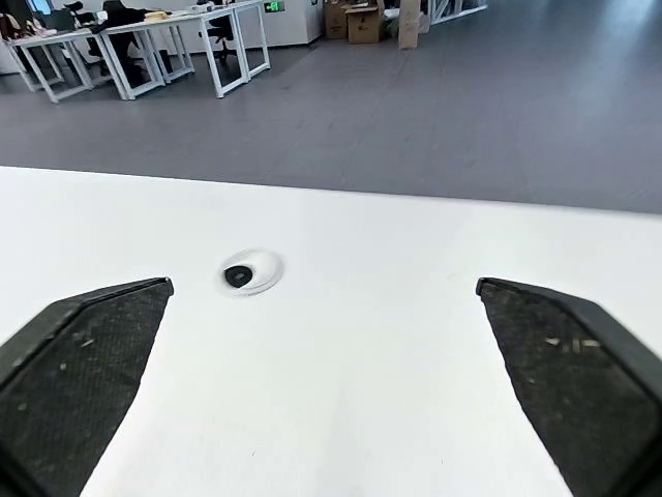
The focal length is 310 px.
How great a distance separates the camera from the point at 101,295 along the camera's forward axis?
0.245 ft

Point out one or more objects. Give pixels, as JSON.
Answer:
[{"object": "round grommet", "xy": [250, 272]}]

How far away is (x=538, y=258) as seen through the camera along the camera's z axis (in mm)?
318

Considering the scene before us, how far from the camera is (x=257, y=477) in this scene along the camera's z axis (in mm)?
208

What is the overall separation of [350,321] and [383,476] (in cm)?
12.2

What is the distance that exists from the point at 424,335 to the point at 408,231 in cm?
13.9

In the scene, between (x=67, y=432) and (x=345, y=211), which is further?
(x=345, y=211)

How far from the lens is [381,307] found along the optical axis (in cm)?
29.8

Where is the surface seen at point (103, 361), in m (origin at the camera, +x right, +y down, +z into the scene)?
(-0.052, 0.021, 0.073)

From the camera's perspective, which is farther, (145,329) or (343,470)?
(343,470)

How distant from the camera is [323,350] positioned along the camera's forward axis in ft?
0.886

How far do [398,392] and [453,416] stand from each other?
1.58 inches

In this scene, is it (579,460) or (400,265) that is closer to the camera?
(579,460)

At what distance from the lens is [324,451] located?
0.215 meters

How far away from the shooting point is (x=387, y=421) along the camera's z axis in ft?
0.740

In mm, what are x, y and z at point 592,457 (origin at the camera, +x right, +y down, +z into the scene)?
(50, 35, 58)

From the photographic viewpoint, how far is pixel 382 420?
226 mm

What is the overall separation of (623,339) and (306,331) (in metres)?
0.243
